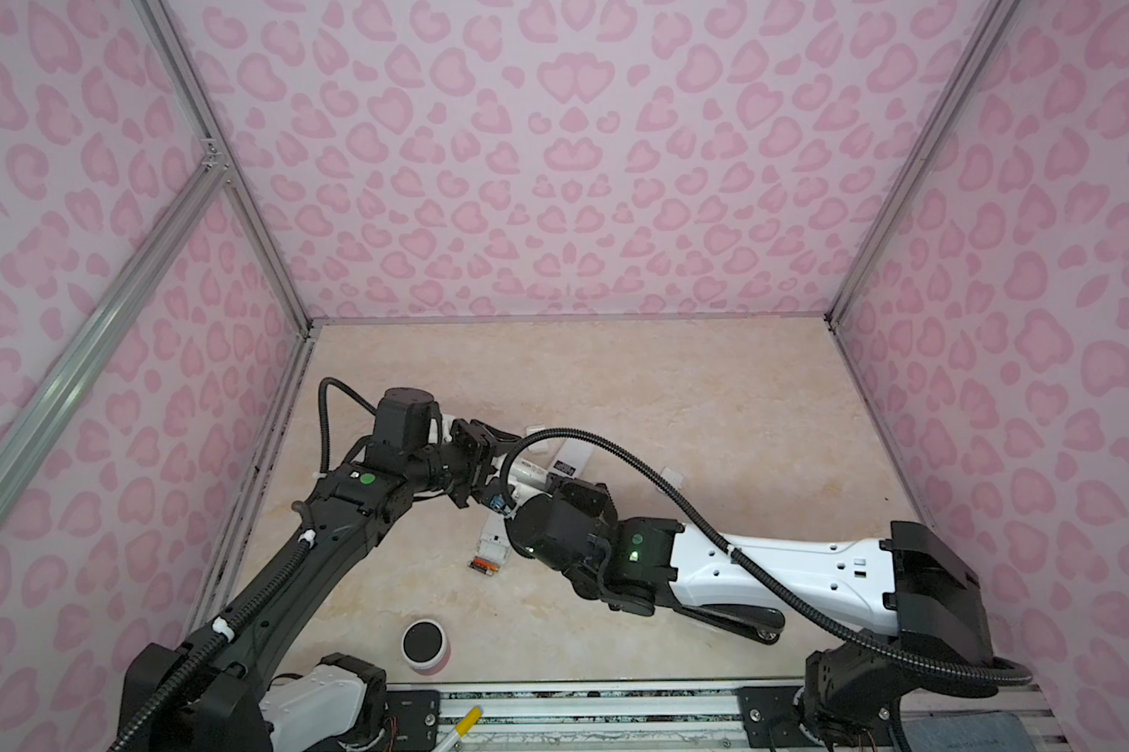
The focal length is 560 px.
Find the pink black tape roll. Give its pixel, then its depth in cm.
(425, 645), 76.6 cm
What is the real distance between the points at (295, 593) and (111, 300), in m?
0.492
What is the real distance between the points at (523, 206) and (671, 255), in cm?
32.0
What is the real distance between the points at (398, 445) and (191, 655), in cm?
25.9
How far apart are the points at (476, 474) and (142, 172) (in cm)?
63.5
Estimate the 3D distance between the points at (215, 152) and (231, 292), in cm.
23.6
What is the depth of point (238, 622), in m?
0.439
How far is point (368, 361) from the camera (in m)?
1.169
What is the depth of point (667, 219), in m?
1.081
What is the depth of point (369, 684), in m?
0.648
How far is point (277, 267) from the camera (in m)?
1.119
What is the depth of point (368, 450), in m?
0.626
